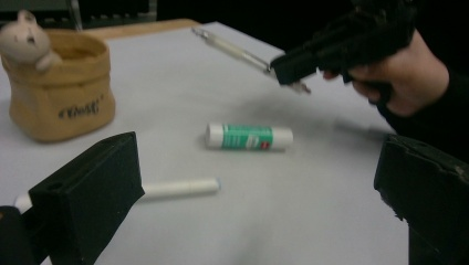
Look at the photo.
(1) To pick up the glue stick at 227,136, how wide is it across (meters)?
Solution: My estimate is 0.025 meters.
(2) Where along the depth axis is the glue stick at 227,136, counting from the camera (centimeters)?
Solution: Estimated at 25.1 centimeters.
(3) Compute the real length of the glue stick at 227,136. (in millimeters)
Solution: It comes to about 97 millimeters.
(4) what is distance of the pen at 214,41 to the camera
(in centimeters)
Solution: 22.9 centimeters.
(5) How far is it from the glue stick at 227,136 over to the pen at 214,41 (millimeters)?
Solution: 95 millimeters
